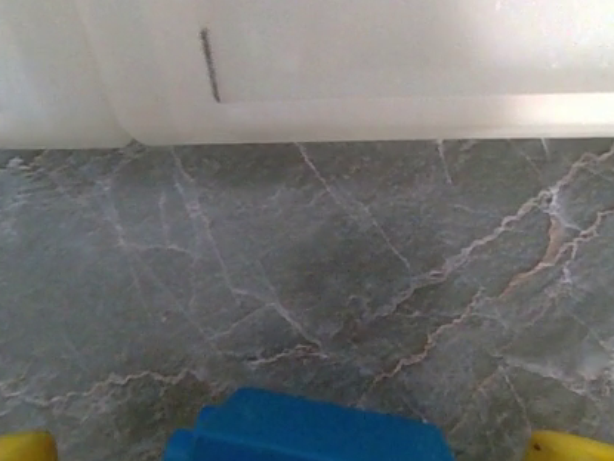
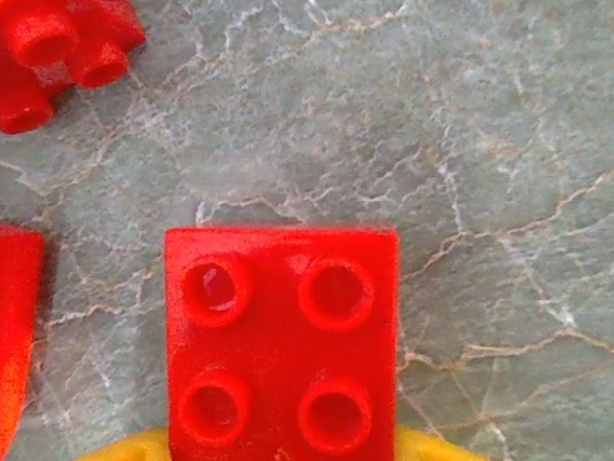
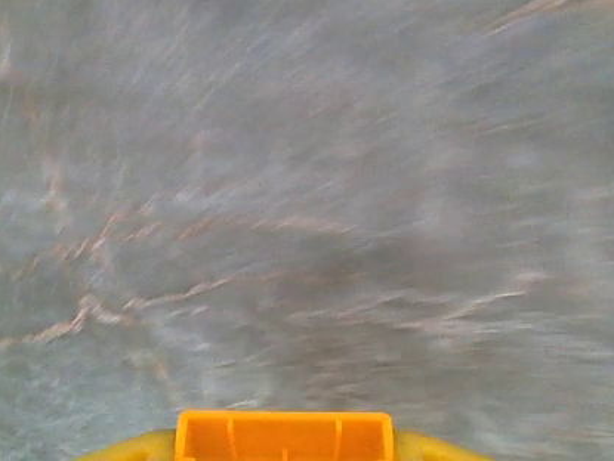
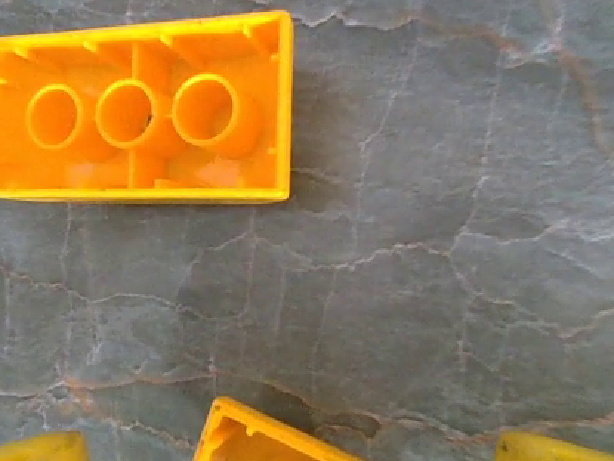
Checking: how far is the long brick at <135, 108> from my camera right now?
11.1 centimeters
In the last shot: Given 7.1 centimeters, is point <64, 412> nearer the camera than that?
nope
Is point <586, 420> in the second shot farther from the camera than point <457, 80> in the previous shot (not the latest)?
nope
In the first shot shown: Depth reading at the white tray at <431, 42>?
7.2 centimeters
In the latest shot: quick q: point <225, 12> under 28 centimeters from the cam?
yep
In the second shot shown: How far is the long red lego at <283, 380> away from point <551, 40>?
6.7 centimeters
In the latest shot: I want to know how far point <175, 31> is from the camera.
10.5 centimeters
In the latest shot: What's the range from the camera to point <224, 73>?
11.0 centimeters
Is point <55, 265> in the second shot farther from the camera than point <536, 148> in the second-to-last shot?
nope
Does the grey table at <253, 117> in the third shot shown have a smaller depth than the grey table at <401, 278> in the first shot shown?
nope
